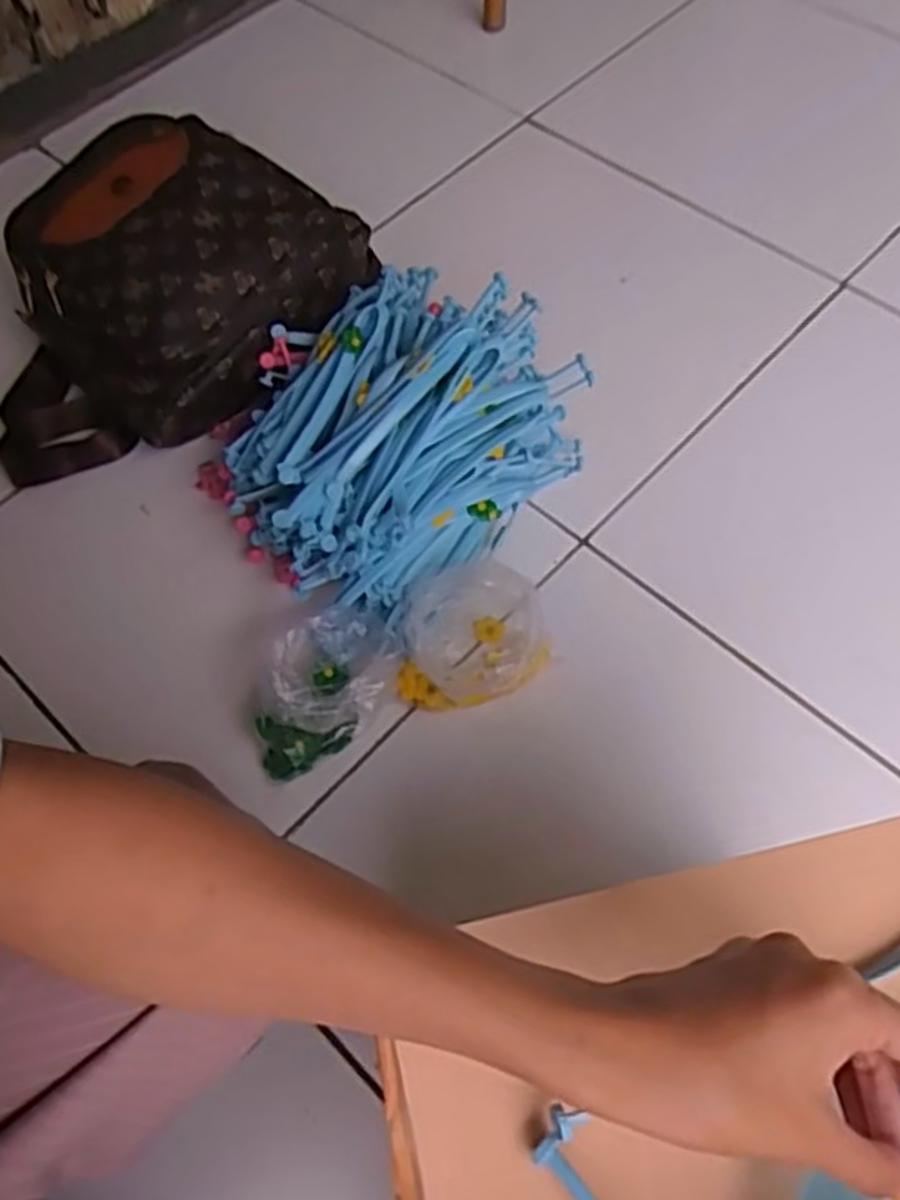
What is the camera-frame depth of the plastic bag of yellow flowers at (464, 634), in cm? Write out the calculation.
Edge pixels: (400, 636), (548, 637)
Real span across the line of sight ≈ 11.0 cm
Apparent span = sqrt((548 - 400)^2 + (637 - 636)^2) = 148 px
Focal length ≈ 920 px
Depth = focal length * real span / apparent span = 920 * 11.0 / 148 = 68.4 cm
